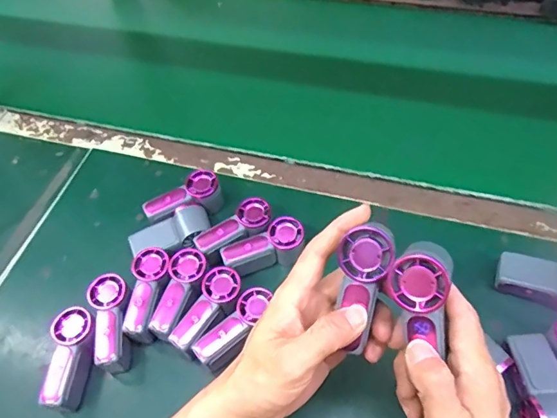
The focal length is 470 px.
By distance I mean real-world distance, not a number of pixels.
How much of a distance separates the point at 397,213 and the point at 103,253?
1.196 feet

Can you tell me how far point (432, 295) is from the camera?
30.7 cm

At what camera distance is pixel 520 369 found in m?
0.432

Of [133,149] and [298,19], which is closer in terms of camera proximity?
[133,149]

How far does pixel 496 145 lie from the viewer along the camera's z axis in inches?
25.61

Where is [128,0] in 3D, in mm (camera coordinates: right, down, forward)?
(-301, -418, 940)

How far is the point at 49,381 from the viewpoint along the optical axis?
1.461ft

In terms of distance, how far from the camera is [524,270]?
1.610 ft

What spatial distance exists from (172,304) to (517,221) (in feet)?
1.329

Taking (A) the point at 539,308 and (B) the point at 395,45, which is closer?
(A) the point at 539,308

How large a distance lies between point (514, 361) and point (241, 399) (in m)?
0.269

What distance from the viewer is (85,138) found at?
0.677 m

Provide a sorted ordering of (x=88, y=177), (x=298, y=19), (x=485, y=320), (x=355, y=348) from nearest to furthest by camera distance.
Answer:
(x=355, y=348) < (x=485, y=320) < (x=88, y=177) < (x=298, y=19)

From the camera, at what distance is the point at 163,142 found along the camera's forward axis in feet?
2.187

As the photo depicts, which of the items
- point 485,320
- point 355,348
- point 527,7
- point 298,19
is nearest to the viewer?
point 355,348

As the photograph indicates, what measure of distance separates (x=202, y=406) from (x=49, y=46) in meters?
0.790

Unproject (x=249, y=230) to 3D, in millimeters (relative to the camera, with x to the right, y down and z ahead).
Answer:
(-33, 24, 522)

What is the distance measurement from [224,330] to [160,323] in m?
0.068

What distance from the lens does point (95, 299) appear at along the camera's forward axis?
0.485m

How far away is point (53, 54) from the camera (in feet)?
2.826

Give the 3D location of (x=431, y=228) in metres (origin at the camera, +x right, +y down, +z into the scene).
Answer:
(0.180, 0.023, 0.550)

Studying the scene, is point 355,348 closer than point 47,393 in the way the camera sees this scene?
Yes

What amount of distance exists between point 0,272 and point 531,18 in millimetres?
894
